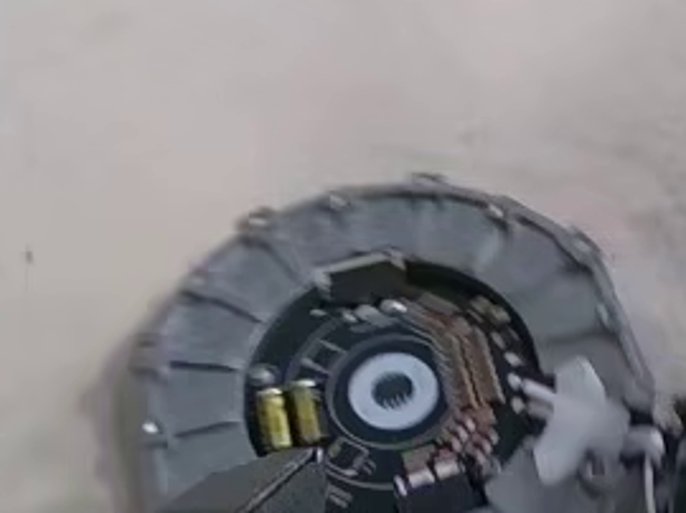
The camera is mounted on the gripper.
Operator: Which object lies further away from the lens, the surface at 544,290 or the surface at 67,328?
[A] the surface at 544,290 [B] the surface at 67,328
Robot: [B] the surface at 67,328
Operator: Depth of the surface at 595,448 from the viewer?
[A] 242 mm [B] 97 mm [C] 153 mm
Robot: [C] 153 mm
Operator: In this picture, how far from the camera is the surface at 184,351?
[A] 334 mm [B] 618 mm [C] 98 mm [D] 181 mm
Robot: [D] 181 mm
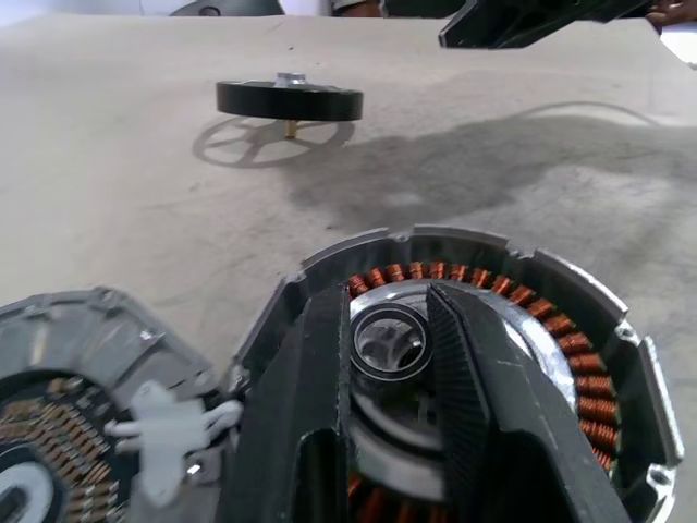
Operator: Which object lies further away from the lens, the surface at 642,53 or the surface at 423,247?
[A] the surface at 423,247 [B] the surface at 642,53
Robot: [B] the surface at 642,53
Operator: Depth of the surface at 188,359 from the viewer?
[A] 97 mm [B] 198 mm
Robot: [A] 97 mm
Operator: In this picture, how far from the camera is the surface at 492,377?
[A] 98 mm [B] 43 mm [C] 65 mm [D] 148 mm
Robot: [C] 65 mm
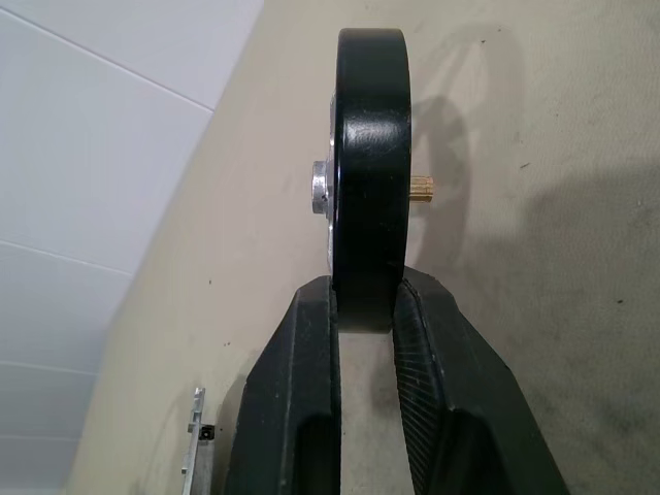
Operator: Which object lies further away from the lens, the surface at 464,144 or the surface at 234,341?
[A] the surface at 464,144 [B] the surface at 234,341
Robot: [B] the surface at 234,341
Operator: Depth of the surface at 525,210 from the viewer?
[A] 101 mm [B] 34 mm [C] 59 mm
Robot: [A] 101 mm
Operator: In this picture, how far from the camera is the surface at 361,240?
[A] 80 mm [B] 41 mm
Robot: [A] 80 mm
